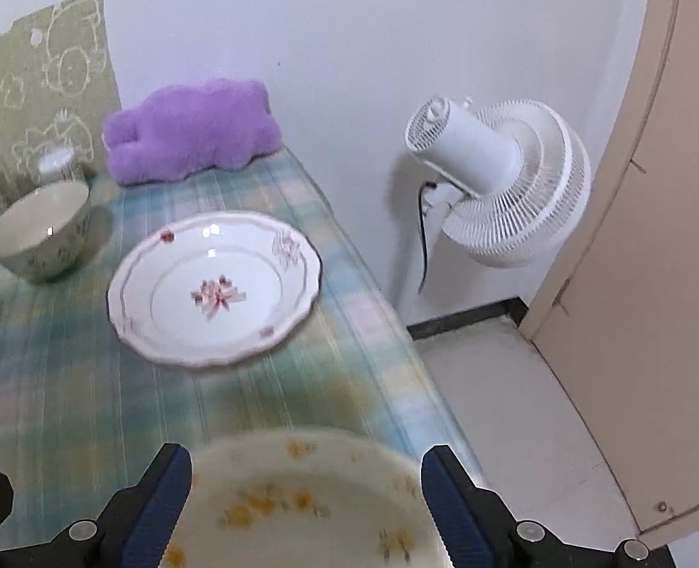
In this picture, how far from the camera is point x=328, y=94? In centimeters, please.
About 56.5 cm

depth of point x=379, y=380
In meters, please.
About 0.279 m

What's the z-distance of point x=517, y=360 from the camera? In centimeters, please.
About 120.2 cm

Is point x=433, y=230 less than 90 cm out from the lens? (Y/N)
Y

